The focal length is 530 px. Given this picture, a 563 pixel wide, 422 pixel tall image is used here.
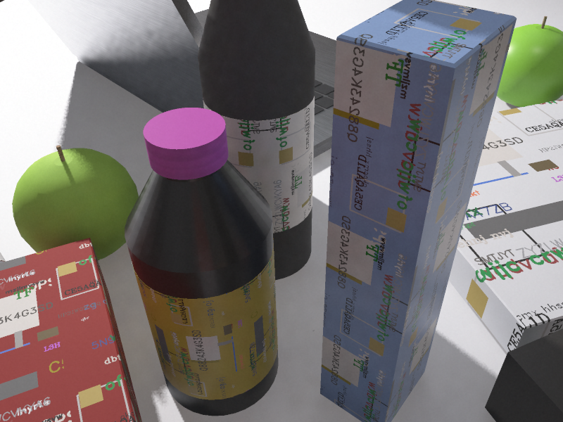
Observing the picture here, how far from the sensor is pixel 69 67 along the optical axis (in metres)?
0.592

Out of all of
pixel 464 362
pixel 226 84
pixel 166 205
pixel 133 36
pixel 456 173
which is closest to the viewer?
pixel 456 173

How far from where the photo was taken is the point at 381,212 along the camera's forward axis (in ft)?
0.581

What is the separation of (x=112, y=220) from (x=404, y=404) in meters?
0.195

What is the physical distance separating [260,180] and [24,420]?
0.154m

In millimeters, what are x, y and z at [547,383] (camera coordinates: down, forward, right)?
(73, 222, 112)

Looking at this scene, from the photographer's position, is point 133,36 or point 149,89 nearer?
point 133,36

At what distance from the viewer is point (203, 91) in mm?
270

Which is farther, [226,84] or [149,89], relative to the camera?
[149,89]

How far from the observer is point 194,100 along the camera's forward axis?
400mm

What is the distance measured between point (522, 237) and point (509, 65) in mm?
211

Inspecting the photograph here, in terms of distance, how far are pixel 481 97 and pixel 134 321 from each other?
0.232 meters

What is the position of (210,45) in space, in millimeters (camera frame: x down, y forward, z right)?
(-79, 251, -34)

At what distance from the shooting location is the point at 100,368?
0.757ft

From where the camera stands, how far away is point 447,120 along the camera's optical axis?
146mm

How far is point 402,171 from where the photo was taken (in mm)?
163

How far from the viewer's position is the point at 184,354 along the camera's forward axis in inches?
9.19

